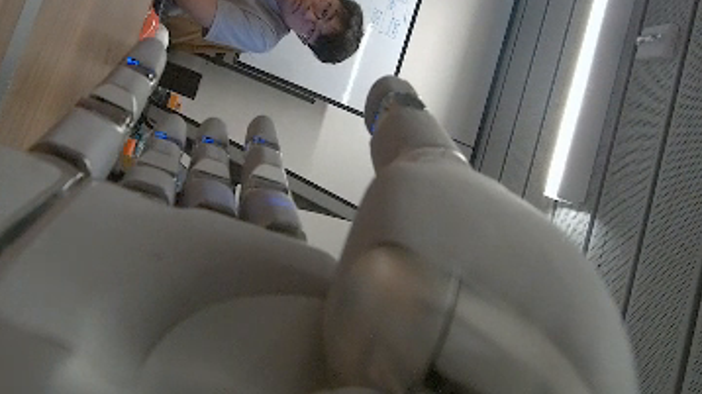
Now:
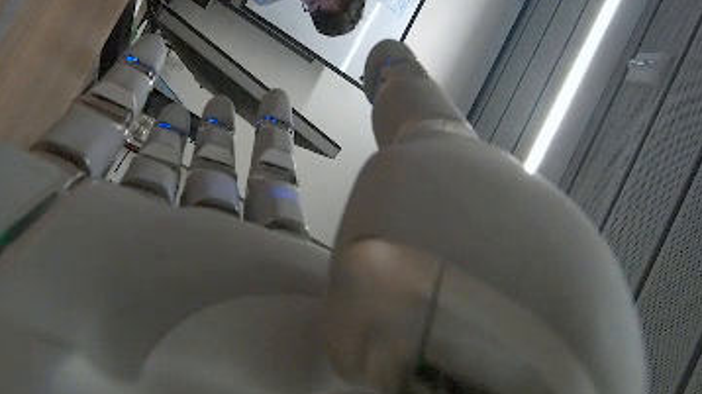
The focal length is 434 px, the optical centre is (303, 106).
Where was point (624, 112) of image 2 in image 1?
[642, 92]
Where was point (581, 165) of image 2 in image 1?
[609, 155]
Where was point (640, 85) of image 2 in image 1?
[653, 60]
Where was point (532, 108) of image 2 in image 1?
[545, 104]
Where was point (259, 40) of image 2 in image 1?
[259, 91]
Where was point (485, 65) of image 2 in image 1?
[488, 68]
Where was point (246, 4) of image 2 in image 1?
[239, 59]
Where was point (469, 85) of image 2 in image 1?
[476, 88]
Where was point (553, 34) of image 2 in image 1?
[551, 24]
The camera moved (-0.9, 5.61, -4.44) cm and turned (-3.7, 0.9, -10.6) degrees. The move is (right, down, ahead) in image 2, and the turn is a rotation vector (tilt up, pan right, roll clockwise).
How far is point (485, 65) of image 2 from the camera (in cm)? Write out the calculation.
In image 1: (488, 68)
Lens distortion: small
Corrected for the turn = (488, 68) rotated by (3.7, -0.9, 10.6) degrees = (487, 74)
Disparity in y = 74 - 65 = 9 px, too small to triangulate
Depth by eye ≈ 254.6 cm
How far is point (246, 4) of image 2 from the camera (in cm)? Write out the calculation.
In image 1: (239, 59)
Lens distortion: small, but non-square pixels can throw off triangulation
Depth by eye ≈ 200.7 cm
